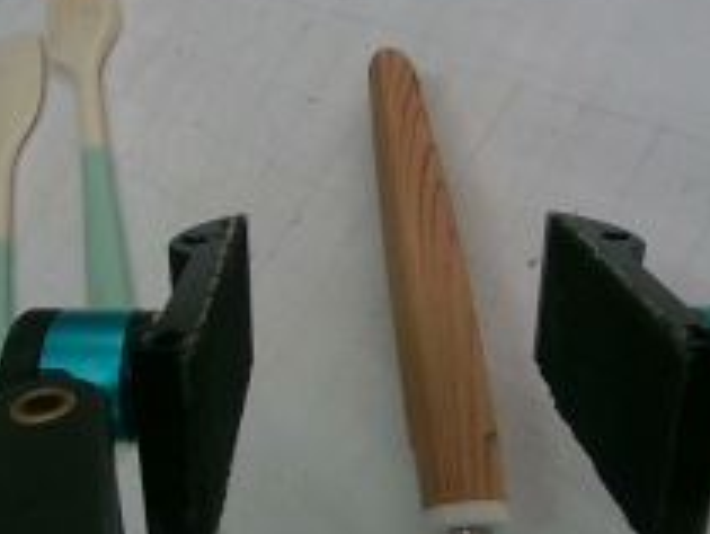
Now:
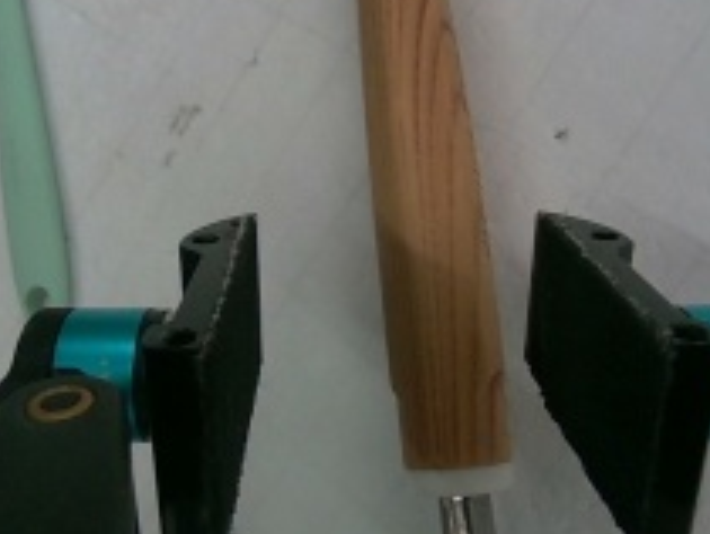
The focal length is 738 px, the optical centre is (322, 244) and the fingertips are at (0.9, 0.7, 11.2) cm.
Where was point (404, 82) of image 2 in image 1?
[411, 223]
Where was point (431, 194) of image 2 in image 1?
[434, 298]
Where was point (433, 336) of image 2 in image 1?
[440, 400]
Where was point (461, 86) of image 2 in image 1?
[454, 228]
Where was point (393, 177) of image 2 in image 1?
[406, 288]
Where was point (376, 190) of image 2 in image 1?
[394, 302]
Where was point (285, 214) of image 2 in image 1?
[320, 333]
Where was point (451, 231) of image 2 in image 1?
[451, 326]
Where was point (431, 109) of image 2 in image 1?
[432, 242]
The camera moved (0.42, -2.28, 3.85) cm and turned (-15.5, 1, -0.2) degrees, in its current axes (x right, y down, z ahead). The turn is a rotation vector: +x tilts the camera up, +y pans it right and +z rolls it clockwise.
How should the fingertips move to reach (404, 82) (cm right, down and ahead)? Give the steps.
Same point in image 1: (411, 223)
Lens distortion: small
Corrected for the turn = (411, 223) rotated by (15.5, -1, 0.2) degrees = (402, 17)
Shift in y = 17 - 82 = -65 px
Pixels from centre = 17 - 244 = -227 px
Depth = (focal length · move down - pixels from centre · move ahead) / shift = (738 · (-2.28) - (-227) · 3.85) / (-65) = (-1682.64 - (-873.95)) / (-65) = -808.69 / (-65) = 12.4 cm
Right of the camera = (x - centre x) · depth / focal length = (404 - 322) · 12.4 / 738 = 1.4 cm
Down from the camera = (y - centre y) · depth / focal length = (82 - 244) · 12.4 / 738 = -2.7 cm
From the fingertips = (right, down, depth) - fingertips = (1.4, -2.7, 12.4) - (0.9, 0.7, 11.2) = (0.5, -3.4, 1.2) cm
Would closing now pinch that exact spot? no
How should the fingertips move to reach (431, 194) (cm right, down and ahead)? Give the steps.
Same point in image 1: (434, 298)
Lens distortion: small
Corrected for the turn = (434, 298) rotated by (15.5, -1, 0.2) degrees = (423, 97)
Shift in y = 97 - 194 = -97 px
Pixels from centre = 97 - 244 = -147 px
Depth = (focal length · move down - pixels from centre · move ahead) / shift = (738 · (-2.28) - (-147) · 3.85) / (-97) = (-1682.64 - (-565.95)) / (-97) = -1116.69 / (-97) = 11.5 cm
Right of the camera = (x - centre x) · depth / focal length = (431 - 322) · 11.5 / 738 = 1.7 cm
Down from the camera = (y - centre y) · depth / focal length = (194 - 244) · 11.5 / 738 = -0.8 cm
From the fingertips = (right, down, depth) - fingertips = (1.7, -0.8, 11.5) - (0.9, 0.7, 11.2) = (0.8, -1.5, 0.3) cm
Would closing now pinch that exact spot? maybe
